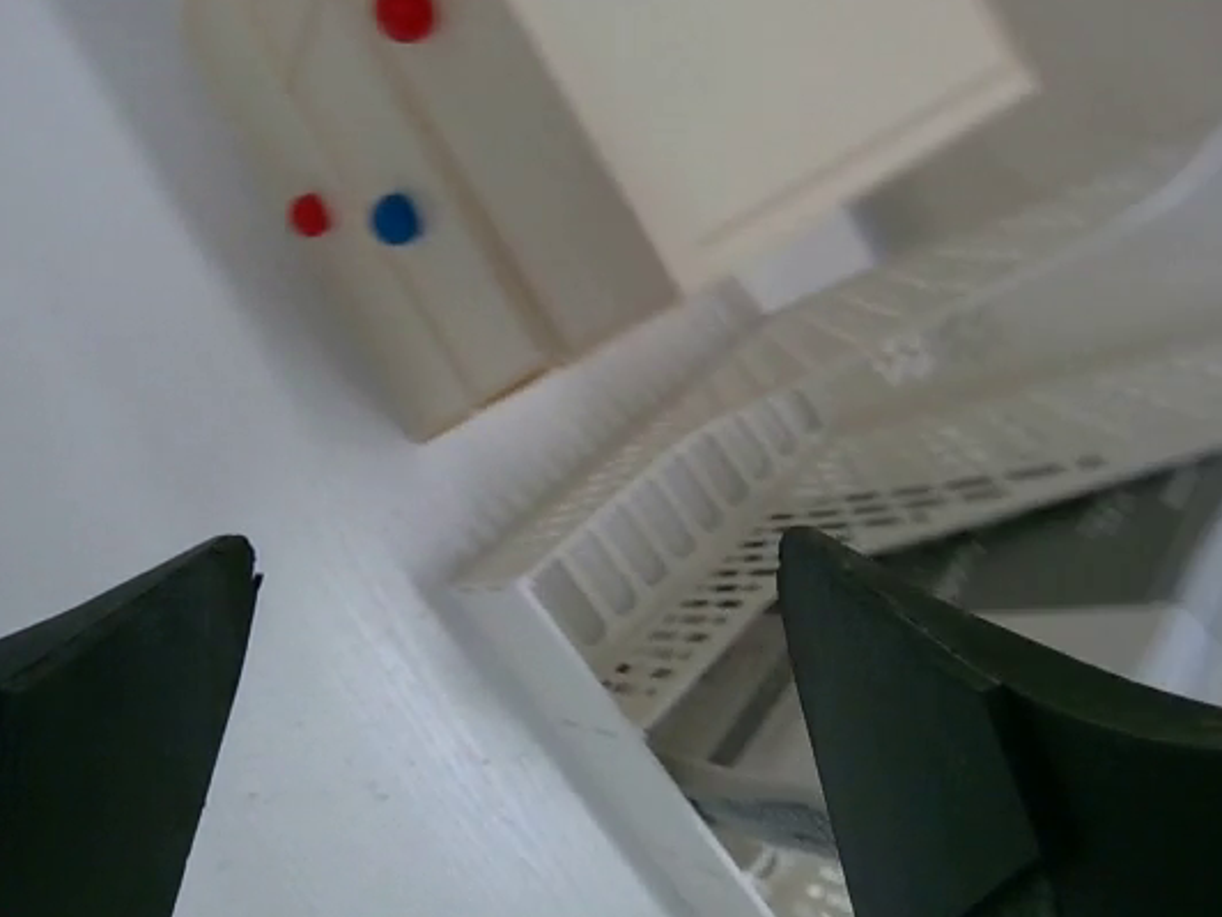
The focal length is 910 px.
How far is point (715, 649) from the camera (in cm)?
39.7
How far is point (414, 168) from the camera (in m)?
0.31
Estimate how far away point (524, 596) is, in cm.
36.3
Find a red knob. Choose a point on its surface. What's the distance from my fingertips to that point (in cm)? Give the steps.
Where the fingertips would meet: at (514, 549), depth ≈ 14.9 cm
Red knob: at (407, 12), depth ≈ 25.2 cm
Ahead = object depth - fingertip depth = 25.2 - 14.9 = 10.3 cm
Right of the fingertips ≈ -3.4 cm
Down from the fingertips ≈ -13.6 cm
Distance = √(ahead² + right² + down²) = √(10.3² + (-3.4)² + (-13.6)²) = 17.4 cm
